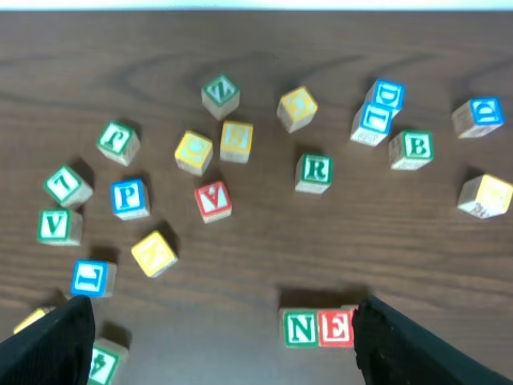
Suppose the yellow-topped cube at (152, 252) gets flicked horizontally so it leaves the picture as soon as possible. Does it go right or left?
Left
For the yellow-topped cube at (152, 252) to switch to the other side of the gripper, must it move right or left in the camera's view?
Right
